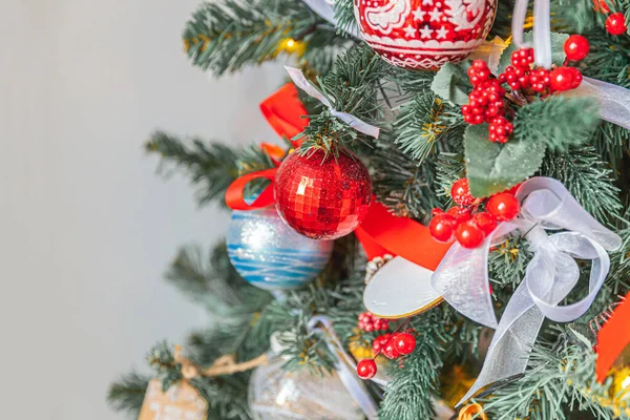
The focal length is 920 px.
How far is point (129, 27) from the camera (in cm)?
90.8
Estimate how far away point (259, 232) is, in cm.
62.8
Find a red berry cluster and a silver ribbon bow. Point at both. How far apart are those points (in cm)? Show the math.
Red berry cluster: at (471, 216), depth ≈ 49.9 cm
Silver ribbon bow: at (537, 278), depth ≈ 50.5 cm
Difference in the image plane ≈ 5.0 cm
Depth difference = 50.5 - 49.9 = 0.6 cm
Total distance = sqrt(difference in the image plane^2 + depth difference^2) = sqrt(5.0^2 + 0.6^2) = 5.0 cm
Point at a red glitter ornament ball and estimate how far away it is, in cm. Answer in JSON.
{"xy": [322, 193], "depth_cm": 53.4}
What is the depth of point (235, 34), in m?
0.633
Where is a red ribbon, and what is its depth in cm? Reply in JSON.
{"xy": [377, 217], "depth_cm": 58.8}
